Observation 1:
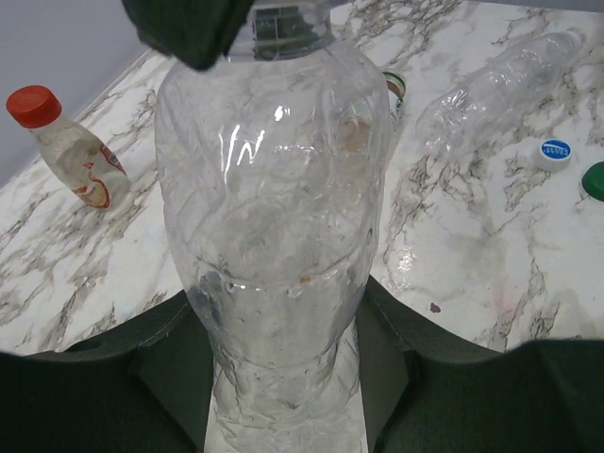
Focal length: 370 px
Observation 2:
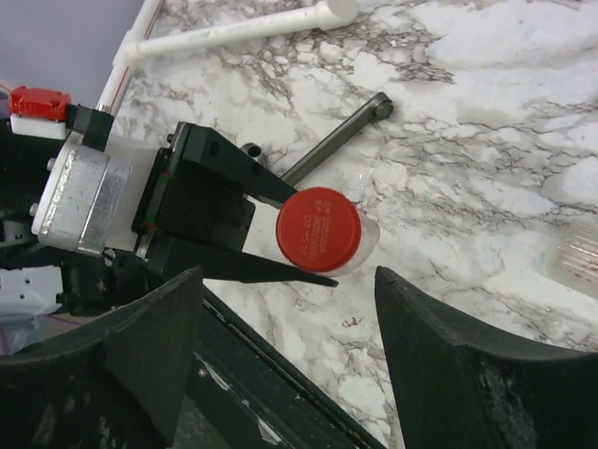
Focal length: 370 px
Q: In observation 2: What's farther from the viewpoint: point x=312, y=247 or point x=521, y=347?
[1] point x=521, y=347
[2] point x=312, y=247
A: [2]
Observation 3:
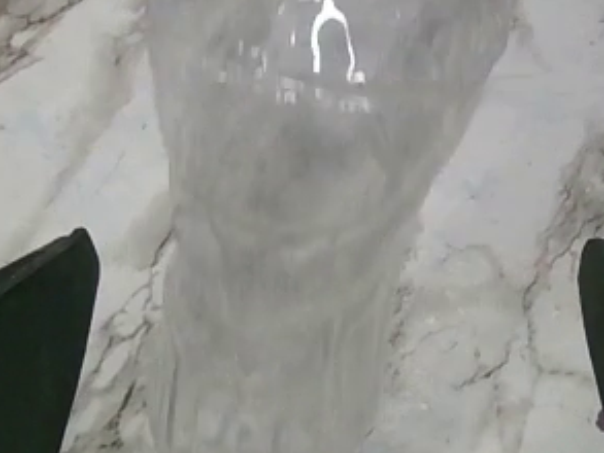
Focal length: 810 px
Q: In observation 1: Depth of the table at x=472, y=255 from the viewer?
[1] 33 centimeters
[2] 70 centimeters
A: [1]
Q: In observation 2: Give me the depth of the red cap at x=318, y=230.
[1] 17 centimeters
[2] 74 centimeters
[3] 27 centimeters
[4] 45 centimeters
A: [1]
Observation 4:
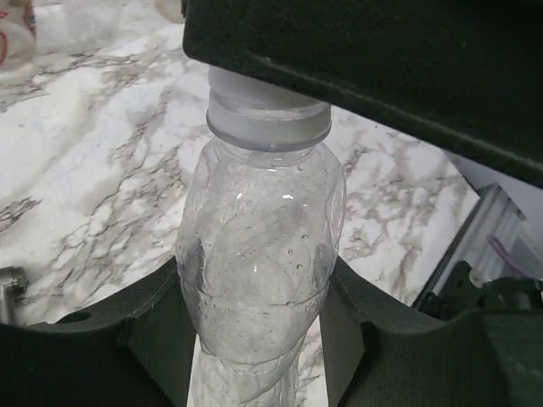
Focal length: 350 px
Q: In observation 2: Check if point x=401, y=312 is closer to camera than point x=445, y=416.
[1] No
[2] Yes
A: [1]
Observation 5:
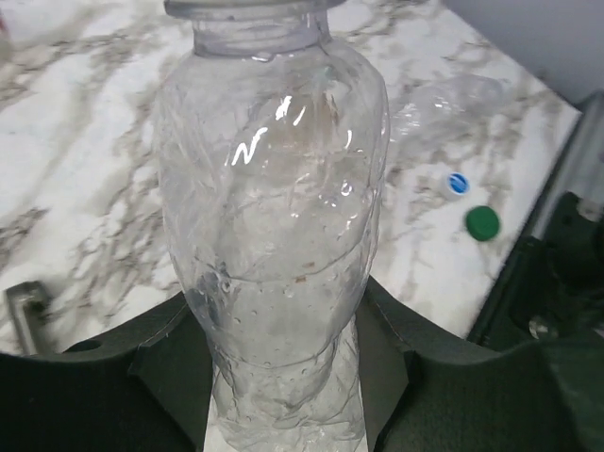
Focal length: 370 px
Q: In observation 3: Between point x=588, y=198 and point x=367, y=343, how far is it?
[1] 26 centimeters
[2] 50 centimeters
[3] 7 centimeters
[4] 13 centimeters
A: [4]
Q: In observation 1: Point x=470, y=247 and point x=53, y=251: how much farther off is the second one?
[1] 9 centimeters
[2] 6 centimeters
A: [1]
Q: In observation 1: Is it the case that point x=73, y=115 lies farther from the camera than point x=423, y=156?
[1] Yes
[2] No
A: [1]
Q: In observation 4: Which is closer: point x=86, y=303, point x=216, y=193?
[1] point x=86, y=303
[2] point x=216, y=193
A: [2]
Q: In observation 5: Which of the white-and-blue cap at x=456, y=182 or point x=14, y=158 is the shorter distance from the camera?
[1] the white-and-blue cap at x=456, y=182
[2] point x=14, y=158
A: [2]
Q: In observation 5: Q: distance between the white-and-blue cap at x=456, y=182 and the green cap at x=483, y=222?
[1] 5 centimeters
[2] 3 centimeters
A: [1]
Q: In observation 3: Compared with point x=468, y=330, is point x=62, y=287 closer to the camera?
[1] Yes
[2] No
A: [1]
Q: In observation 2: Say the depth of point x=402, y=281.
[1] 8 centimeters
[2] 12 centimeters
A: [2]
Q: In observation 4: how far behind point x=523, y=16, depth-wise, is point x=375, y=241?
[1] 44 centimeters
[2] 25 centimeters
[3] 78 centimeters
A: [1]
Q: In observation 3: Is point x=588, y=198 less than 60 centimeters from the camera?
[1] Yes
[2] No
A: [1]
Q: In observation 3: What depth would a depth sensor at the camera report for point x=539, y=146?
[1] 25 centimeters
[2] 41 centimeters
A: [2]
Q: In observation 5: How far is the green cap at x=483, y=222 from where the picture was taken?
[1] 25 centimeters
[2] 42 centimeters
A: [2]
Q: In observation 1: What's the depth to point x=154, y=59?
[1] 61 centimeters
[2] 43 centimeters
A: [1]
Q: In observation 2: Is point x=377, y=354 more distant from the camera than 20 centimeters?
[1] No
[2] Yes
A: [2]
